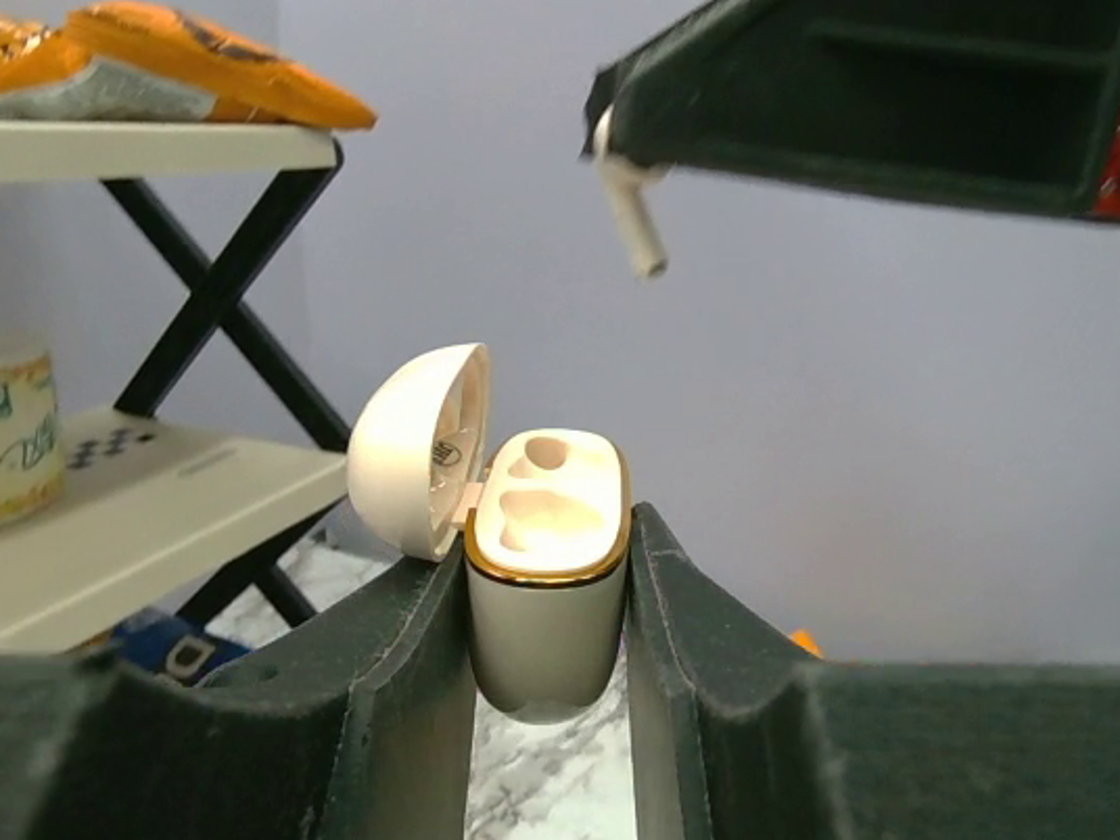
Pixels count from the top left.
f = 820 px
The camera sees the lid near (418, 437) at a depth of 4.1 inches.
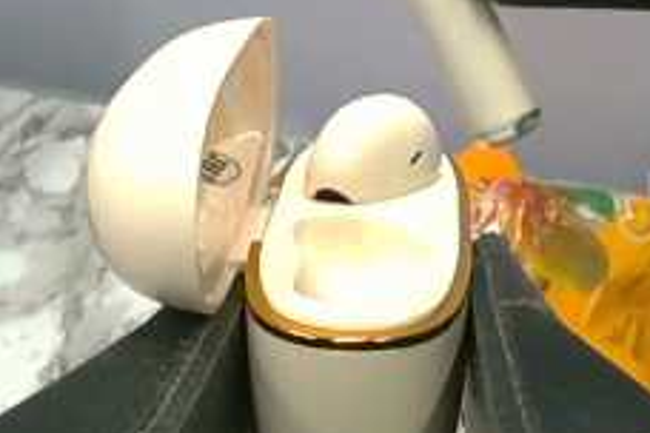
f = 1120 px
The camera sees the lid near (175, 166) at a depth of 4.0 inches.
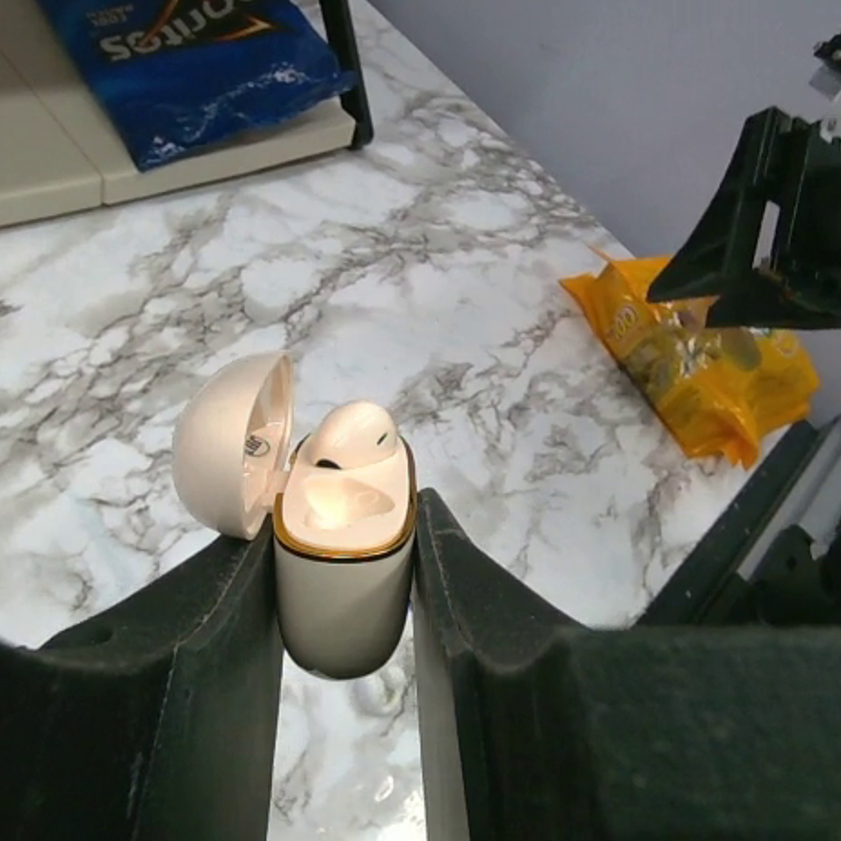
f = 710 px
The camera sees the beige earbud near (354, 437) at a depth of 5.0 inches.
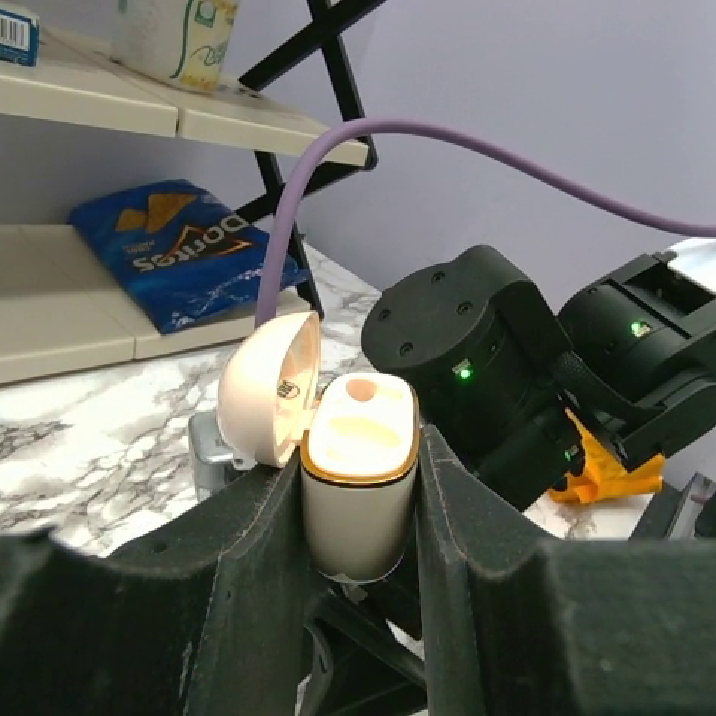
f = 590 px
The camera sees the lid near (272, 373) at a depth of 4.5 inches.
